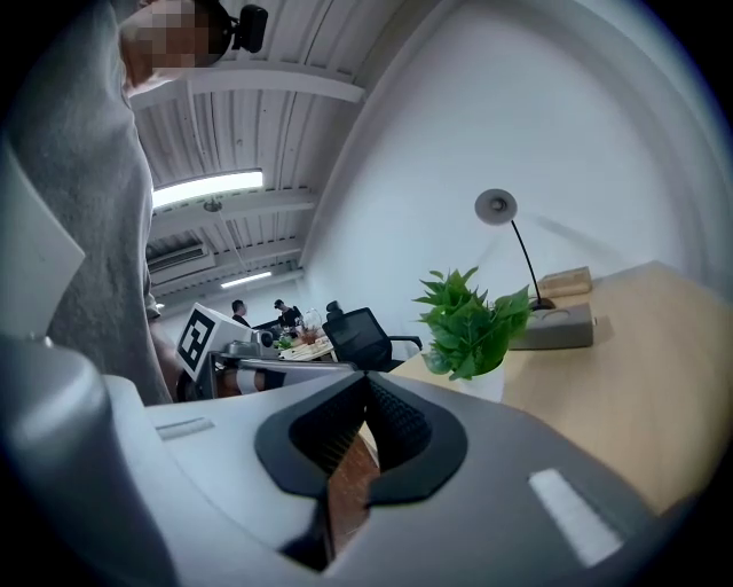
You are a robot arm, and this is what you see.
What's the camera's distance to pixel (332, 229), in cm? Approximately 235.1cm
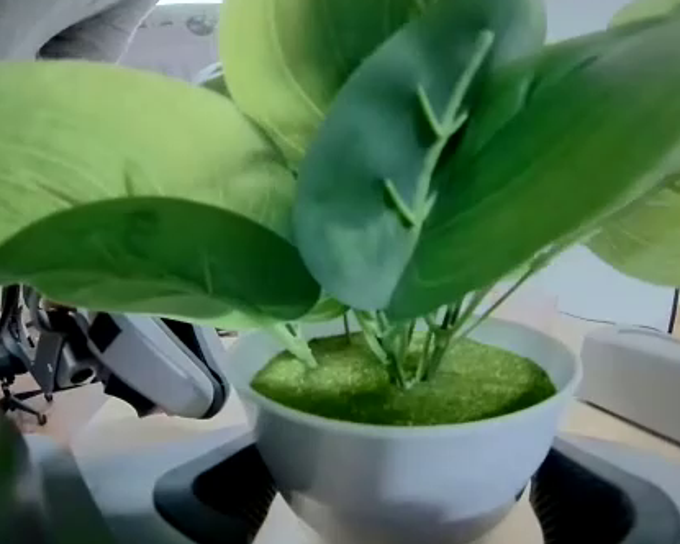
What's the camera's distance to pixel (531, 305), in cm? Approximately 21.4cm
